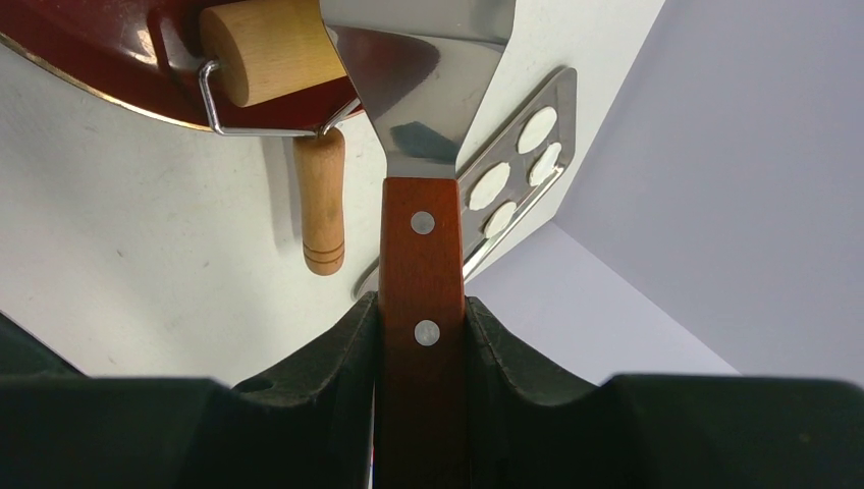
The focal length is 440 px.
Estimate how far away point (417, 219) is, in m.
0.128
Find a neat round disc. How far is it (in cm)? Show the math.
Location: (490, 183)
Edge pixels: (470, 209), (509, 163)
Apparent size = √((509 - 470)² + (209 - 163)²) = 60 px
True size ≈ 7.3 cm
Depth = focal length × true size / apparent size = 440 × 7.3 / 60 = 53.5 cm
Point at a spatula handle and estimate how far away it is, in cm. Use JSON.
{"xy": [421, 418], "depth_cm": 10.7}
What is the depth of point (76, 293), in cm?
24.1
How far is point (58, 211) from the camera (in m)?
0.205
